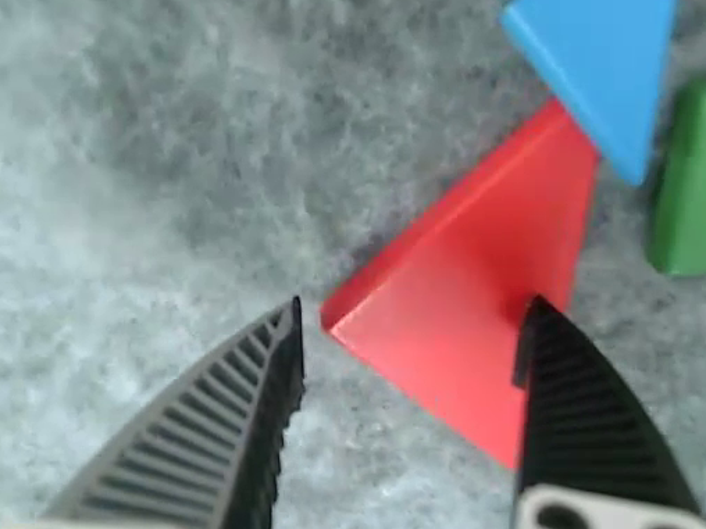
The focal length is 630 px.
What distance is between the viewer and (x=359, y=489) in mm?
142

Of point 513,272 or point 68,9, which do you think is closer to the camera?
point 68,9

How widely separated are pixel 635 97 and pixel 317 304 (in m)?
0.060

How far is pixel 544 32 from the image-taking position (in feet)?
0.271

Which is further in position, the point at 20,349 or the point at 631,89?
the point at 20,349

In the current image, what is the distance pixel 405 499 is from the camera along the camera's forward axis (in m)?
0.145

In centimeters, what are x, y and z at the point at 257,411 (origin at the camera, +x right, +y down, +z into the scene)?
(-1.4, 2.1, 9.1)

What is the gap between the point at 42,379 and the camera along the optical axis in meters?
0.119

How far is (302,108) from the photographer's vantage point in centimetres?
9.1

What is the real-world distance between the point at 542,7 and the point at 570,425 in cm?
5.6

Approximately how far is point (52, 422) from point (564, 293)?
0.101m

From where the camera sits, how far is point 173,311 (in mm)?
111

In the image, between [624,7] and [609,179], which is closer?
[624,7]

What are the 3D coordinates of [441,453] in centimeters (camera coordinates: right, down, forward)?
(1.9, 4.0, 13.7)

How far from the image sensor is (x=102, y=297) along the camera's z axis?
0.109 m

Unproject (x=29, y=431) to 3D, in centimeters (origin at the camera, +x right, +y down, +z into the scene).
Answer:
(-6.4, 3.3, 12.7)

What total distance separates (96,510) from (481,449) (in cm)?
8.4

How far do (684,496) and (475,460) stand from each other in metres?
0.065

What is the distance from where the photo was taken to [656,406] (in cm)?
13.4

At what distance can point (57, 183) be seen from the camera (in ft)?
0.314
